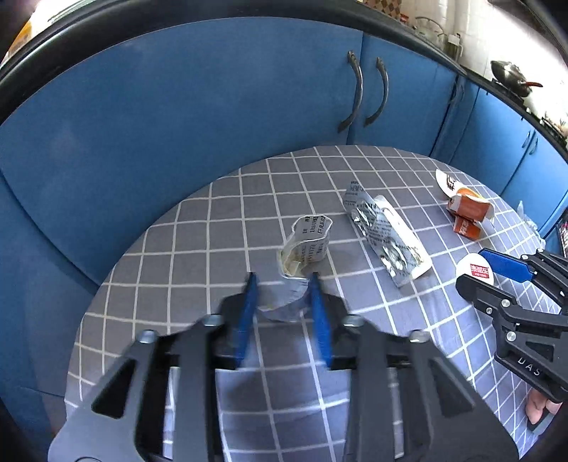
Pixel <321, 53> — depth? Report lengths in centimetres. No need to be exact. 16 cm
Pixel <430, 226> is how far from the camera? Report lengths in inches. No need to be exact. 6 in
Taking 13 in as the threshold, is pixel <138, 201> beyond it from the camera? nope
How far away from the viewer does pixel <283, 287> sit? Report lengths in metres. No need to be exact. 0.13 m
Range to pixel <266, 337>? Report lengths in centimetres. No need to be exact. 11 cm
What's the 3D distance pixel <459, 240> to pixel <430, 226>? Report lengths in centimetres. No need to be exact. 4 cm
